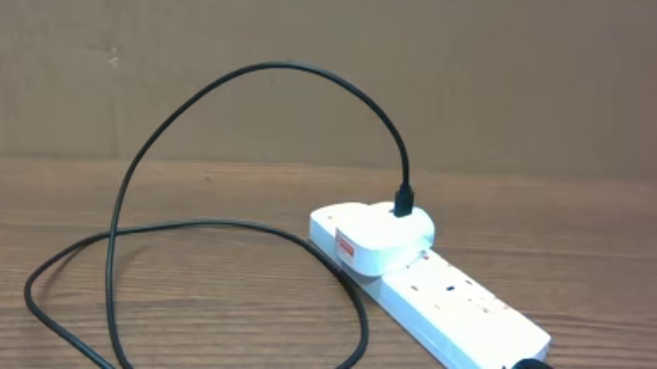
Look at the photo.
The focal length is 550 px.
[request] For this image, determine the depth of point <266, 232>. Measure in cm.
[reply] roughly 49.2 cm
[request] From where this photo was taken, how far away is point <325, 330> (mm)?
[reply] roughly 382 mm
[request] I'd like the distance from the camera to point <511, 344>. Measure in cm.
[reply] roughly 34.9 cm
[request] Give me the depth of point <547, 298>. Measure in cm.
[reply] roughly 44.3 cm
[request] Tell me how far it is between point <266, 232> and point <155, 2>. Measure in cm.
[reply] roughly 26.8 cm
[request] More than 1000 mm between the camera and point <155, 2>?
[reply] nope
